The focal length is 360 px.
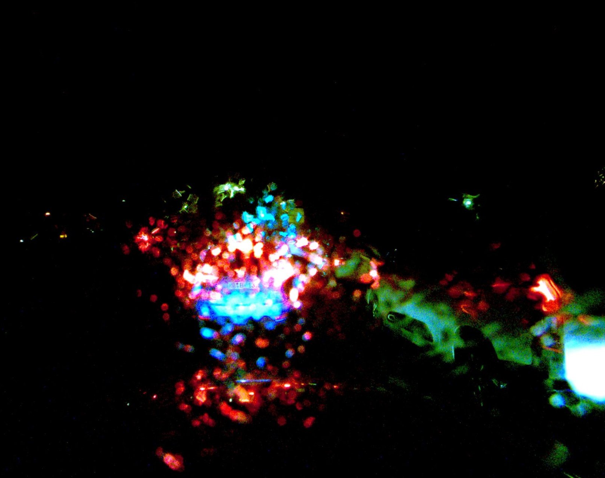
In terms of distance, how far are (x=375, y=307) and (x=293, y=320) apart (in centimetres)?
152

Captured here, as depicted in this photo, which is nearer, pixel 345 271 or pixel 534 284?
pixel 534 284

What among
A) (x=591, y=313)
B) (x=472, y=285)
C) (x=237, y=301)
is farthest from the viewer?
(x=237, y=301)

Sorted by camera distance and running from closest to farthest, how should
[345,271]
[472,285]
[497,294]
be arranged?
[497,294] < [472,285] < [345,271]

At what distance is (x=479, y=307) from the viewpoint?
10.9 feet

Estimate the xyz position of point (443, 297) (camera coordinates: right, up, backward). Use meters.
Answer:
(1.43, -0.60, -3.91)

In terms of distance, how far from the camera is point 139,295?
415 inches

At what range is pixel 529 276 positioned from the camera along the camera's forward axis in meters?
2.85

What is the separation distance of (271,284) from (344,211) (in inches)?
1717

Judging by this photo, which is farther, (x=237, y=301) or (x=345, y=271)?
(x=345, y=271)

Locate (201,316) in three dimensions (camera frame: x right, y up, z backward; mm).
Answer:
(-1564, -1174, -5383)

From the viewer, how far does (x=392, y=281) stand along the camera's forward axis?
17.6ft

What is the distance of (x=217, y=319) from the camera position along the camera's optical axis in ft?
17.8

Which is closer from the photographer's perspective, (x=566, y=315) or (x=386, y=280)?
(x=566, y=315)

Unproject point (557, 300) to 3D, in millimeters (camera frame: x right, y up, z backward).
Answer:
(1753, -420, -2739)

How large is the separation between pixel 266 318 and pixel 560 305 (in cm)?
367

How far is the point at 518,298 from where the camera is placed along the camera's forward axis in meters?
2.88

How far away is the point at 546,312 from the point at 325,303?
6509mm

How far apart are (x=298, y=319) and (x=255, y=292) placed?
77 centimetres

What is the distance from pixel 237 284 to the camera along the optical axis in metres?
5.49

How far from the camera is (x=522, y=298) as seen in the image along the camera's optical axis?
112 inches

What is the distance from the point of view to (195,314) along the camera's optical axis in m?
5.40

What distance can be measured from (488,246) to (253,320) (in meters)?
3.34
